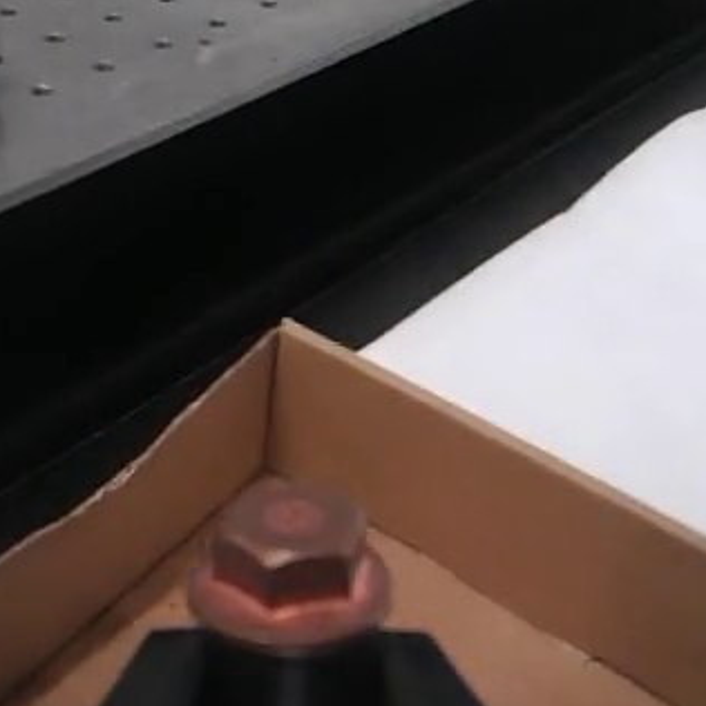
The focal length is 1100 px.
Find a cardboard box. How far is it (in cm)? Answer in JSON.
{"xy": [687, 689], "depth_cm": 24.7}
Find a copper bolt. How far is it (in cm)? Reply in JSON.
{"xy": [289, 577], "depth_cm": 10.2}
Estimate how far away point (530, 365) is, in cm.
33.9
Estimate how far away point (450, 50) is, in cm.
40.5
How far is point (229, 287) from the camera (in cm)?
36.6
